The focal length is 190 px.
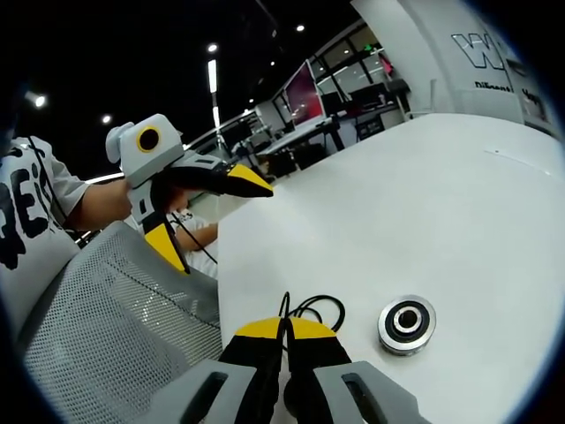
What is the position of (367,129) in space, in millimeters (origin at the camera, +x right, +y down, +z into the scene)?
(933, -1082, 1753)

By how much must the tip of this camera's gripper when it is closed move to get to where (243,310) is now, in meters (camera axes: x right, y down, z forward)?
(-0.051, 0.034, 0.067)

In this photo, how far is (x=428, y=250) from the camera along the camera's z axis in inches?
5.52

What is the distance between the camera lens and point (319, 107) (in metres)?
0.531

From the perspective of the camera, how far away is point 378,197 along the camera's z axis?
25.4 cm

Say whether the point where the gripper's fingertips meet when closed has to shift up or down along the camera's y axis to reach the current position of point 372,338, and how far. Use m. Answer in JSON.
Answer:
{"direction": "down", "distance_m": 0.021}

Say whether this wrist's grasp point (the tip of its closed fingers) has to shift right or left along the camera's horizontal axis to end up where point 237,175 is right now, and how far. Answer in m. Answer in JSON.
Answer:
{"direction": "left", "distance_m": 0.047}

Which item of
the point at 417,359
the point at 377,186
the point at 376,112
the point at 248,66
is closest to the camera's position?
the point at 417,359

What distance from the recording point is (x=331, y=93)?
85.16 inches

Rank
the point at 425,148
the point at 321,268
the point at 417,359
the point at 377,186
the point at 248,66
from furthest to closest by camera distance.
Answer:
the point at 248,66 → the point at 425,148 → the point at 377,186 → the point at 321,268 → the point at 417,359

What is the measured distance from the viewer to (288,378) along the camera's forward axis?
10.7 cm

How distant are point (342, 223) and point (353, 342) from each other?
0.527ft

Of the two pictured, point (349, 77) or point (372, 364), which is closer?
point (372, 364)

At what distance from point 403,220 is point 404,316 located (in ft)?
0.437

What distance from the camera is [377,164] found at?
35.5cm

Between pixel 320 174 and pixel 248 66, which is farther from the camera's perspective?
pixel 248 66

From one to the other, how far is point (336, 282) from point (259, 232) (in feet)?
0.648

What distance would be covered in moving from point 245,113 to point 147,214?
5.254m

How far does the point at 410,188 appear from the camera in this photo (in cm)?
23.2

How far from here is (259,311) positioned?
0.594 ft

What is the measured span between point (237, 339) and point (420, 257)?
0.165m

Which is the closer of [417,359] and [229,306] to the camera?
[417,359]

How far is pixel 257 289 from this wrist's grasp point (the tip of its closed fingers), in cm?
9.5

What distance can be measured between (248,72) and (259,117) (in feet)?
5.146

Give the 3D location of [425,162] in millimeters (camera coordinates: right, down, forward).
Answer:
(273, -124, 273)

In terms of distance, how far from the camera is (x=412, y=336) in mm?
79

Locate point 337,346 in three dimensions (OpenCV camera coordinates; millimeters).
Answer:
(23, 52, 66)
